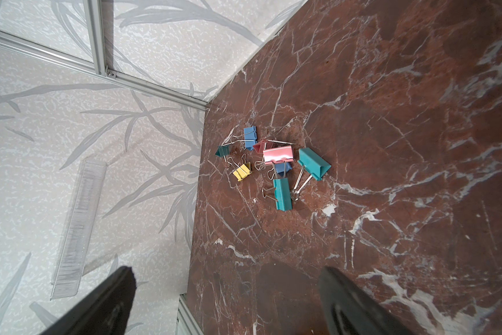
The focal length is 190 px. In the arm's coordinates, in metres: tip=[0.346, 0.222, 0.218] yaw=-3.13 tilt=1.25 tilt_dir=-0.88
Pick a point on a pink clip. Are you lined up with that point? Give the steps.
Pink clip: pixel (278, 155)
Where the gripper would land if lowered vertically: (421, 260)
Offset right in the picture ≈ -0.143 m
Offset up in the picture ≈ 0.149 m
Picture right, in the arm's axes = (cos(yaw), sin(yaw)) = (cos(-3.13), sin(-3.13)) = (-1.000, -0.012)
Picture up, in the arm's axes = (-sin(yaw), cos(yaw)) = (0.012, -1.000)
Move = offset right × picture right + offset up × picture up = -0.143 × (-1.000, -0.012) + 0.149 × (0.012, -1.000) = (0.145, -0.147) m
Target = tip + move = (0.346, 0.222) + (0.145, -0.147) = (0.491, 0.075) m
Length of the move = √(0.145² + (-0.147)²) = 0.206 m
Lined up (within 0.02 m)? 0.206 ≥ 0.02, so no
